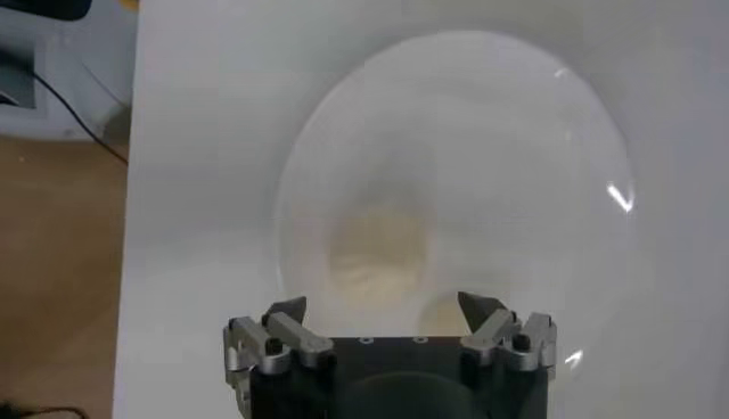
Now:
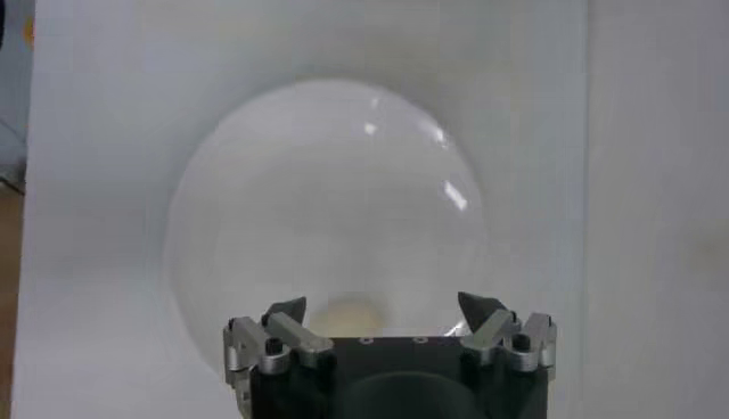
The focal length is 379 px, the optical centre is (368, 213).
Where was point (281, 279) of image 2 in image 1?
[392, 271]
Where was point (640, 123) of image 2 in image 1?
out of view
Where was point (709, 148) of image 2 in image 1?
out of view
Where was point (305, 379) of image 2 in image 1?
on the gripper
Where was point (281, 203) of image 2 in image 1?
[399, 184]
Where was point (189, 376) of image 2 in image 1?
hidden
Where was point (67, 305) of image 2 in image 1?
[168, 282]
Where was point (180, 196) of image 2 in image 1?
[291, 169]
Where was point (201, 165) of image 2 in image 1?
[315, 135]
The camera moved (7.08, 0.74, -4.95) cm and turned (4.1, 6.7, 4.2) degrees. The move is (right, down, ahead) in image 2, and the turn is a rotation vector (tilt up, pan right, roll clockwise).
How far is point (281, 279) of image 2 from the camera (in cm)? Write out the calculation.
Same point in image 1: (392, 271)
Lens distortion: small
With the camera's turn undone = (392, 271) rotated by (-4.1, -6.7, -4.2) degrees = (353, 299)
Shift in x = 353 - 281 = 72 px
Pixels from centre = 353 - 368 = -15 px
Depth = (focal length * move right - pixels from centre * move ahead) / shift = (379 * 7.08 - (-15) * (-4.95)) / 72 = (2683.32 - 74.25) / 72 = 2609.07 / 72 = 36.2 cm
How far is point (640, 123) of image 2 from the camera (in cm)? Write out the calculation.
Same point in image 1: out of view, so can't triangulate
Estimated depth ≈ 42.9 cm
